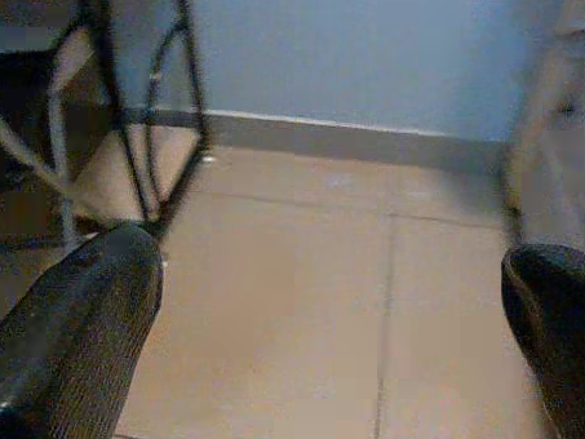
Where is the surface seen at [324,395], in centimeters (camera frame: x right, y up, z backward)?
(5.3, -28.6, -85.8)

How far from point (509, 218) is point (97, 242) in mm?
1111

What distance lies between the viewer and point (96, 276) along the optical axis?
0.253 ft

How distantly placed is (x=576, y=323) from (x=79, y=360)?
2.77 inches

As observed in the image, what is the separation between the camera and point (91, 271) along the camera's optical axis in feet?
0.255

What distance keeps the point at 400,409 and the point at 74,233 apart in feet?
2.173

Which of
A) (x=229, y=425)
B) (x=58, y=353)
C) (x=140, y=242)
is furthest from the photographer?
(x=229, y=425)

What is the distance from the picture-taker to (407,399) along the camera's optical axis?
84.7 centimetres

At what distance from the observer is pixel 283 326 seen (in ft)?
3.106

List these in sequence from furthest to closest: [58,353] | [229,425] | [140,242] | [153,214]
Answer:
[153,214], [229,425], [140,242], [58,353]

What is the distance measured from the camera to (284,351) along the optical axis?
0.912m

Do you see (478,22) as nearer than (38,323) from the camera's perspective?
No

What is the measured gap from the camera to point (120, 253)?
0.084m

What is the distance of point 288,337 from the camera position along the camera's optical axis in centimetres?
93.1

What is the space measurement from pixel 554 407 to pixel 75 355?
2.98 inches

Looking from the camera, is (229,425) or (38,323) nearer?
(38,323)

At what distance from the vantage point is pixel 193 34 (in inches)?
44.02

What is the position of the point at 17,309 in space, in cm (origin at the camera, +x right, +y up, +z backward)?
(-3.6, -1.2, -7.0)

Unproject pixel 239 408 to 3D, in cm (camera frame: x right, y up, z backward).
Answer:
(-8.5, -30.5, -85.4)

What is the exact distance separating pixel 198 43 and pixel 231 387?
760mm

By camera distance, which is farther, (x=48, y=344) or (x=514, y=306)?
(x=514, y=306)

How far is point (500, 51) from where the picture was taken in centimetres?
100.3
